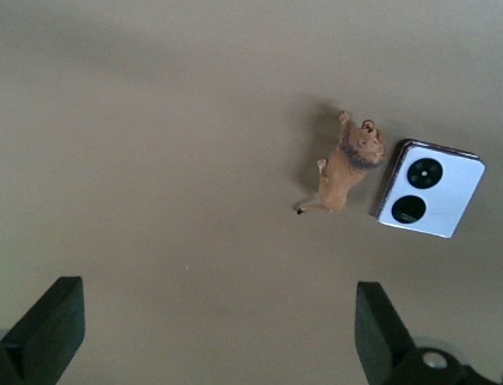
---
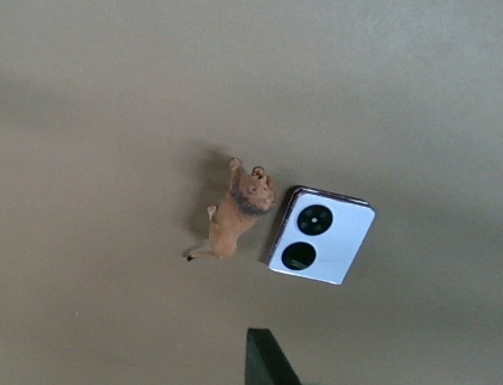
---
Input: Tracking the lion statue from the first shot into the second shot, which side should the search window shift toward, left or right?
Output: left
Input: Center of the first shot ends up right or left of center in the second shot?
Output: left
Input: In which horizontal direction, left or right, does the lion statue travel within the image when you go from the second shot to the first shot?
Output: right
